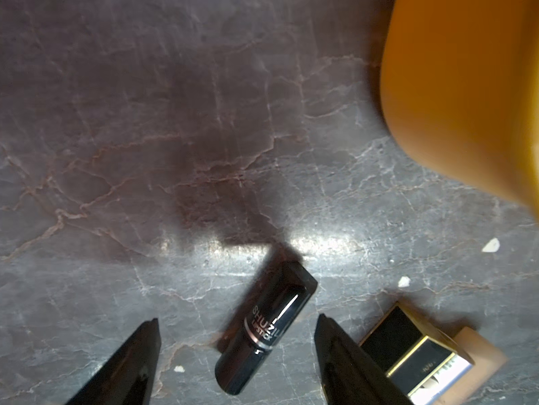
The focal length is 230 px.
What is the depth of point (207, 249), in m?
0.118
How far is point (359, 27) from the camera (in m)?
0.088
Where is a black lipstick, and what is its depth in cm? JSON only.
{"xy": [291, 288], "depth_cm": 10.6}
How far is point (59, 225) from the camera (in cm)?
11.2
